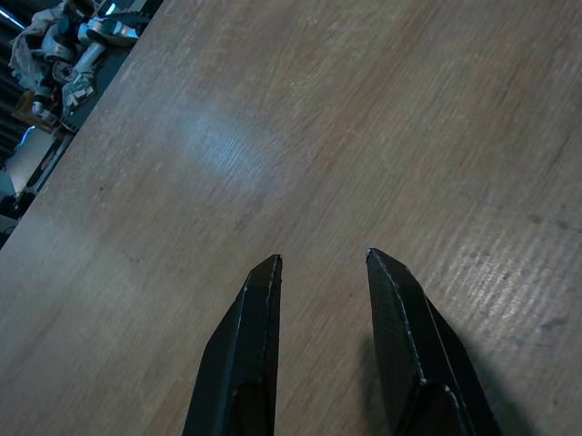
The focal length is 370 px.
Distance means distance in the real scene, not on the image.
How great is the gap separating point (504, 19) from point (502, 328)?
0.155m

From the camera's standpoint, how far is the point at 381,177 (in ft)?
0.633

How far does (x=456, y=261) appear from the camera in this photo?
0.503ft

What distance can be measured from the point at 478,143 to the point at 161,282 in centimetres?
21.0

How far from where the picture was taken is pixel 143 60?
419 millimetres

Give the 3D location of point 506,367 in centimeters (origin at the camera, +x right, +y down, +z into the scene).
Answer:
(7.5, 5.3, 12.9)

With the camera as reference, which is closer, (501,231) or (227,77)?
(501,231)

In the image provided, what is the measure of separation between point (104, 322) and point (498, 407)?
0.255 meters

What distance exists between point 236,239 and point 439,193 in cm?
12.2

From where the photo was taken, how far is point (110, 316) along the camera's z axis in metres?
0.271

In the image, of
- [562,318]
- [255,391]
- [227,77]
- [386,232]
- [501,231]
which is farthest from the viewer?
[227,77]

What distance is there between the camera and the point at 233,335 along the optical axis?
73mm

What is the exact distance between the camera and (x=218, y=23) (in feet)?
1.176

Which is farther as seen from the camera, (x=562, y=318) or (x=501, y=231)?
(x=501, y=231)

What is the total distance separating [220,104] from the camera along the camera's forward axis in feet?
0.996

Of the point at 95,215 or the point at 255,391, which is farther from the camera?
the point at 95,215

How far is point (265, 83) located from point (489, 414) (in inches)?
10.35

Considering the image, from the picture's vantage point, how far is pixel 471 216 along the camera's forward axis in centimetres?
15.8

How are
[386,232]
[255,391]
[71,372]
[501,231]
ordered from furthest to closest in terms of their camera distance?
1. [71,372]
2. [386,232]
3. [501,231]
4. [255,391]

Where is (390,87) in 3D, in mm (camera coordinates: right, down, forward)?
(57, -75, 214)

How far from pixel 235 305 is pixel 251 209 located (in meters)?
0.156

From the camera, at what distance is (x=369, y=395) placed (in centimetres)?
15.0

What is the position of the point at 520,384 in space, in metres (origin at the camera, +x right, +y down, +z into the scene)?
(0.078, 0.057, 0.125)
